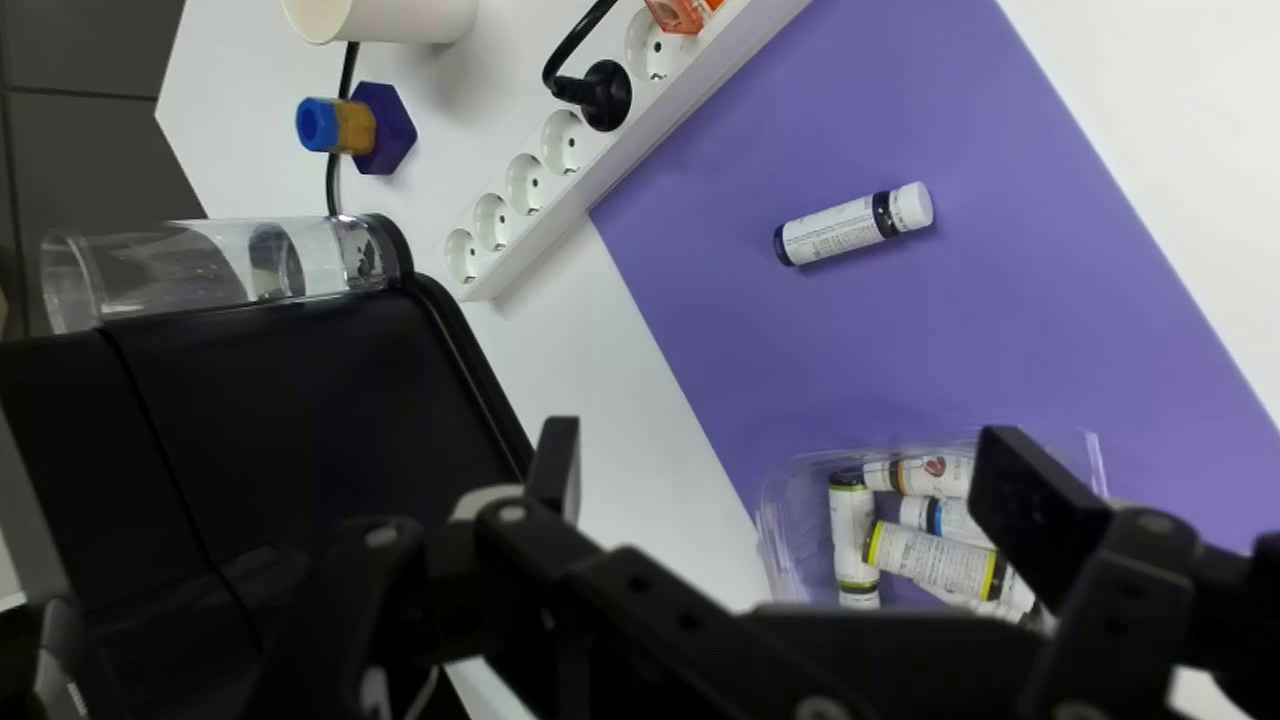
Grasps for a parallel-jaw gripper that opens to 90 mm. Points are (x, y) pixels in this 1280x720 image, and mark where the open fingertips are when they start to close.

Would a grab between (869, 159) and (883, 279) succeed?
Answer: Yes

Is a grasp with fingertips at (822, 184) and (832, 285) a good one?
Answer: Yes

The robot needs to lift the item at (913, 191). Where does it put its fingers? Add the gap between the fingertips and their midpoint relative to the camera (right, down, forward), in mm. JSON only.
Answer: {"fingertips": [[846, 183], [866, 267]], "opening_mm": 45, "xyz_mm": [112, -73, 386]}

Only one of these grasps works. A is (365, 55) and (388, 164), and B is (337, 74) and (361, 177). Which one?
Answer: B

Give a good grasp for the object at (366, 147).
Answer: [[343, 87], [347, 166]]

